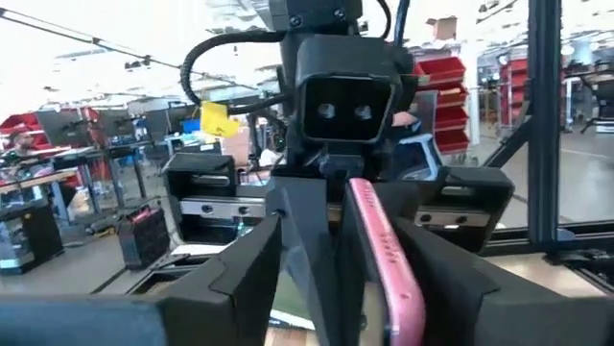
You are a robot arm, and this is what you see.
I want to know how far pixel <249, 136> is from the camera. Pixel <249, 136> sits about 2276 millimetres away.
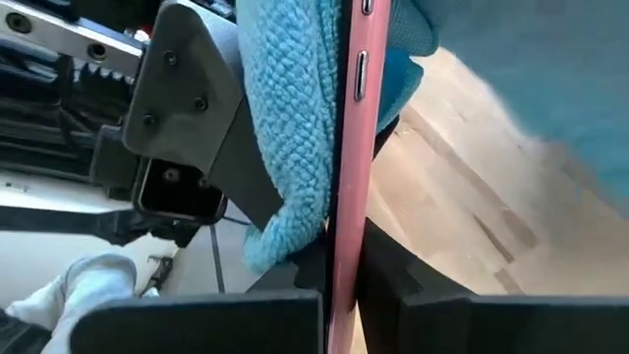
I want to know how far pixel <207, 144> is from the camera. Pixel <207, 144> sits about 104 millimetres away.
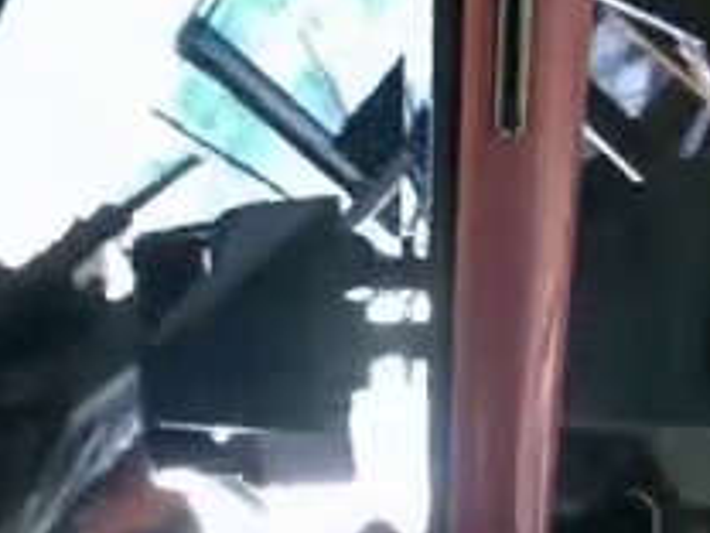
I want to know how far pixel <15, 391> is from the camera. Pixel <15, 391> sits about 1179 millimetres away.
